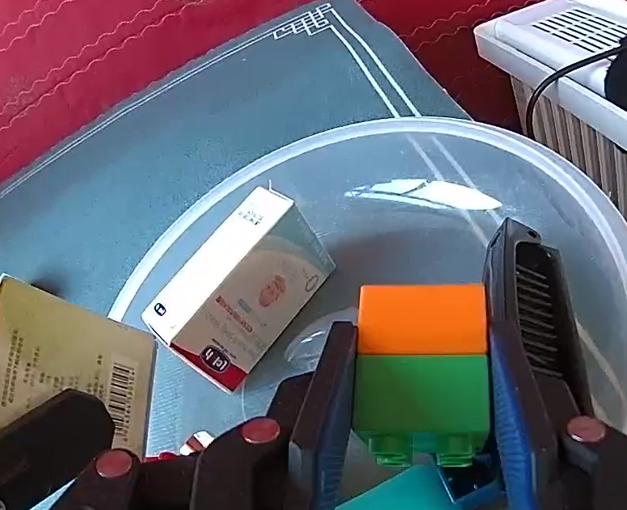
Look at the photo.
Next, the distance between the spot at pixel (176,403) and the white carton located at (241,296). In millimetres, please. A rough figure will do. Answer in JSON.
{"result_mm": 69}
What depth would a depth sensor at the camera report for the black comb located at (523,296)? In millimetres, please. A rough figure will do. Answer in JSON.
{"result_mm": 137}
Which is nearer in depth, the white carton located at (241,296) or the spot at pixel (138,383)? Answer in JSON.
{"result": "spot at pixel (138,383)"}
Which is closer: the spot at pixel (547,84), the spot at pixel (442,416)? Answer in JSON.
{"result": "spot at pixel (442,416)"}
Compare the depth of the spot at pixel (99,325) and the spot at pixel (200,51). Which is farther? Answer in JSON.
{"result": "spot at pixel (200,51)"}
